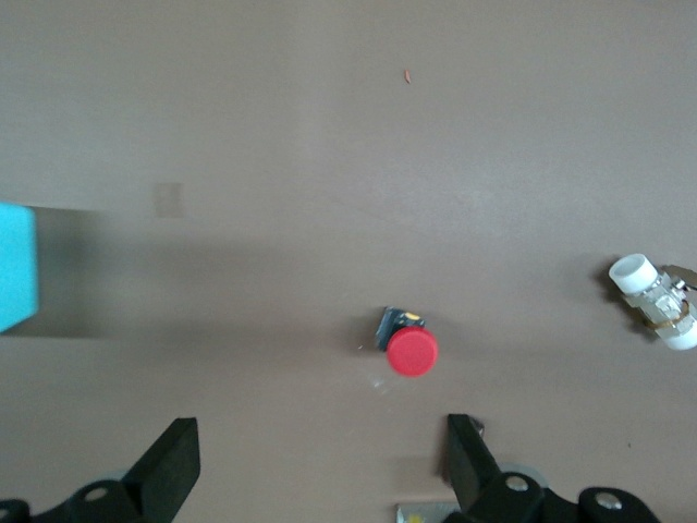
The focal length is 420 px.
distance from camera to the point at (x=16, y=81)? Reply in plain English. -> From the lens, the point at (x=16, y=81) is about 337 mm away.
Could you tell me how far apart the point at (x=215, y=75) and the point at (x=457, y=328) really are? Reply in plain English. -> Measured point to point, the point at (x=215, y=75) and the point at (x=457, y=328) are 306 mm apart.
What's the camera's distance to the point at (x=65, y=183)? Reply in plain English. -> The point at (x=65, y=183) lies at roughly 348 mm from the camera.
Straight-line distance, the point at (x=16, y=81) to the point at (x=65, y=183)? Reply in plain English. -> A string stretched from the point at (x=16, y=81) to the point at (x=65, y=183) would measure 86 mm.
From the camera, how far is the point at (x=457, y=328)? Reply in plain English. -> The distance between the lens and the point at (x=457, y=328) is 392 mm.
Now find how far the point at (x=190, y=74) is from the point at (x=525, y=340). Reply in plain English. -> The real-world distance between the point at (x=525, y=340) and the point at (x=190, y=74) is approximately 380 mm.
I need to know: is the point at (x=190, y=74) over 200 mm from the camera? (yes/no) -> yes
